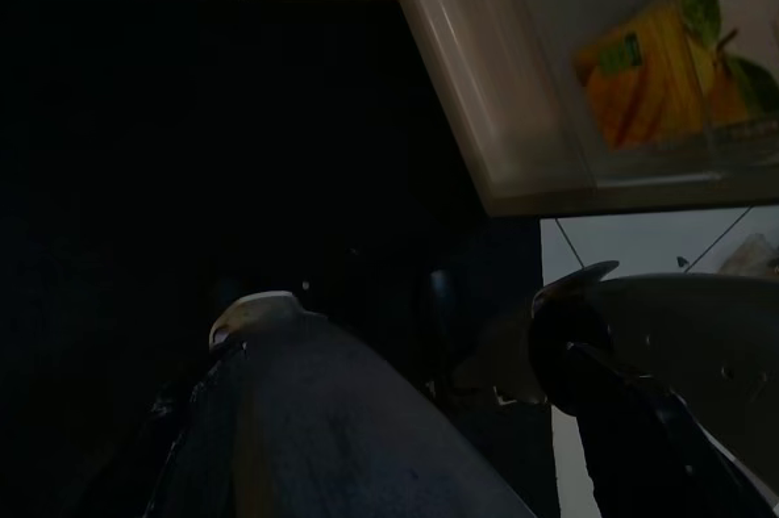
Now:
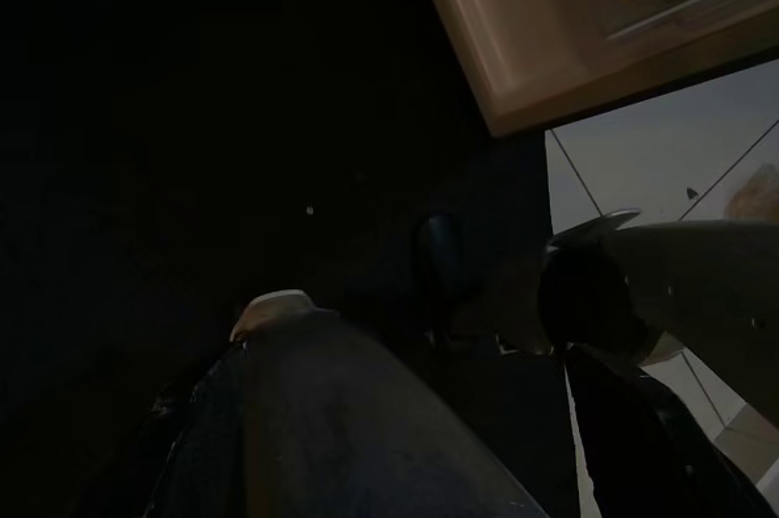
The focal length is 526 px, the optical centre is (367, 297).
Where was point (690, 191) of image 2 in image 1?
[680, 259]
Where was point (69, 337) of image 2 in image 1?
[66, 423]
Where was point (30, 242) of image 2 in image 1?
[29, 332]
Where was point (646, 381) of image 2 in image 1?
on the gripper
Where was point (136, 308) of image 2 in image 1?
[133, 393]
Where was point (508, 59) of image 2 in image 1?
[505, 150]
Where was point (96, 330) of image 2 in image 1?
[93, 416]
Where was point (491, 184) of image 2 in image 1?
[486, 264]
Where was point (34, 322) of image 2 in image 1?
[32, 410]
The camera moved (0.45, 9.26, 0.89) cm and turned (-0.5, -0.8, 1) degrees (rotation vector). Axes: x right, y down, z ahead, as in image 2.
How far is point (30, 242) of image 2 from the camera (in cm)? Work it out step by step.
Same point in image 1: (29, 332)
Lens distortion: small
With the camera's turn undone = (29, 332) rotated by (0.5, 0.8, -1) degrees = (40, 333)
Disparity in y = 333 - 242 = 91 px
Pixels from centre = 333 - 297 = 36 px
Depth = (focal length * move down - pixels from centre * move ahead) / disparity = (526 * 9.26 - 36 * 0.89) / 91 = (4870.76 - 32.04) / 91 = 4838.72 / 91 = 53.2 cm
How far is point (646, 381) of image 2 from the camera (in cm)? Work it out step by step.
Same point in image 1: it moves with the camera, so can't triangulate
Estimated depth ≈ 8.6 cm
